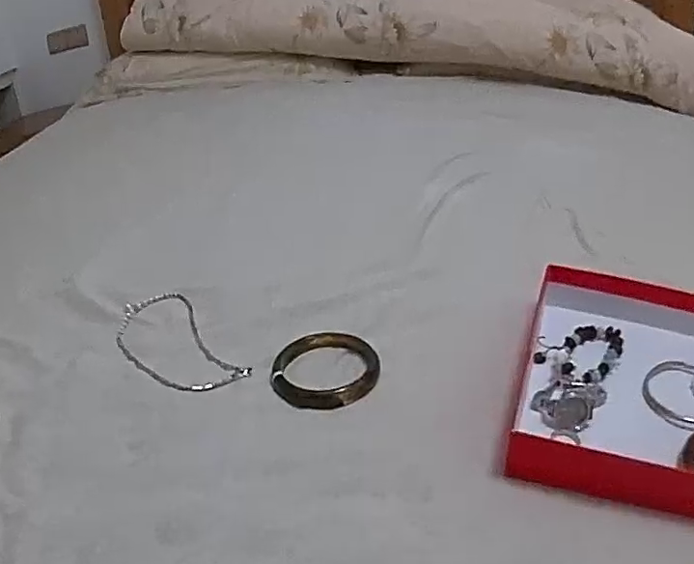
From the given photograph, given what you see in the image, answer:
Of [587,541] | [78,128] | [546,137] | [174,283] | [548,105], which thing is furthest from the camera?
[78,128]

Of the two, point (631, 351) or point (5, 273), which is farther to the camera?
point (5, 273)

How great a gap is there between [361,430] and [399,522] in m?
0.075

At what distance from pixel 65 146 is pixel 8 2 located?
1.170 meters

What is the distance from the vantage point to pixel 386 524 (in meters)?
0.295

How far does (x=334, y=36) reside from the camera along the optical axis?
128.8 centimetres

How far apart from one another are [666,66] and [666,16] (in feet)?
1.694

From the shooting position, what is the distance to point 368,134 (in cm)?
91.2

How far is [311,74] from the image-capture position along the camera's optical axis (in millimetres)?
1353

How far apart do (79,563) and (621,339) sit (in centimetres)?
40.1

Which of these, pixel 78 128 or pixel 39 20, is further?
pixel 39 20

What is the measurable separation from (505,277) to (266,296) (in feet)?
0.683

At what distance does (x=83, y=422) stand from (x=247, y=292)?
187 millimetres

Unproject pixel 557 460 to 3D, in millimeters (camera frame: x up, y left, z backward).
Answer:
(-93, -117, -301)

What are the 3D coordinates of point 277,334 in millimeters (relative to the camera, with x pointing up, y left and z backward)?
(-40, 53, -453)

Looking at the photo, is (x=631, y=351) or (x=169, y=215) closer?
(x=631, y=351)

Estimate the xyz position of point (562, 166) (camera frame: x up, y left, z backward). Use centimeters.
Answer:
(17.3, -29.5, -78.4)

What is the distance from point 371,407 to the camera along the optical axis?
1.236 ft

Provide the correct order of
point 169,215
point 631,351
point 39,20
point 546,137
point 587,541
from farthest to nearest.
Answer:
point 39,20
point 546,137
point 169,215
point 631,351
point 587,541

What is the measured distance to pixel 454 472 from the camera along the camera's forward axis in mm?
325

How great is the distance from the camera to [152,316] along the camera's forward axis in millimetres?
490

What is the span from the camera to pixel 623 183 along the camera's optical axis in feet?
2.410

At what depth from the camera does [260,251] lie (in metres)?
0.578
